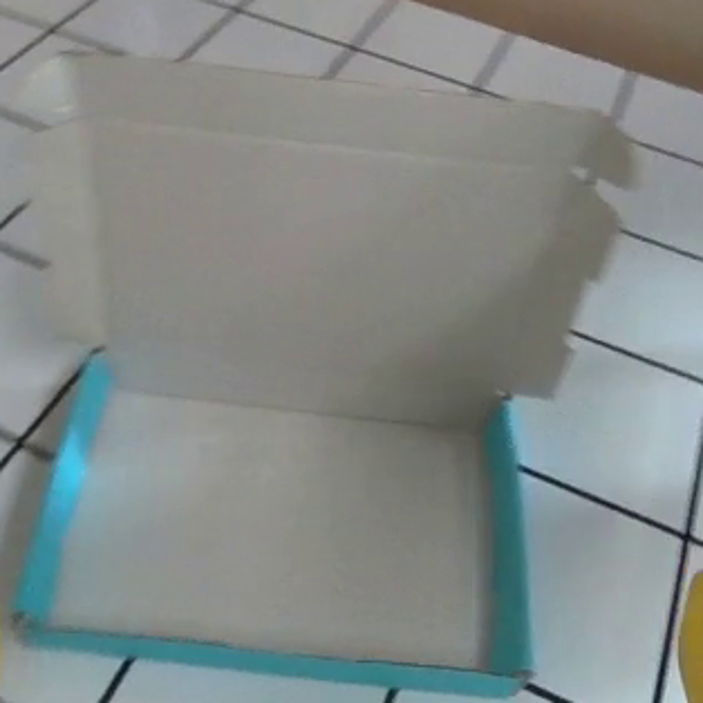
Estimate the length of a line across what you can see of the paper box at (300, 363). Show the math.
Physical size: about 22.7 cm
Endpoints: (266, 669), (333, 82)
Apparent size = sqrt((333 - 266)^2 + (669 - 82)^2) = 591 px
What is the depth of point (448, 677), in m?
0.345
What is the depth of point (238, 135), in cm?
33.6
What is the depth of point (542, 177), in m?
0.339
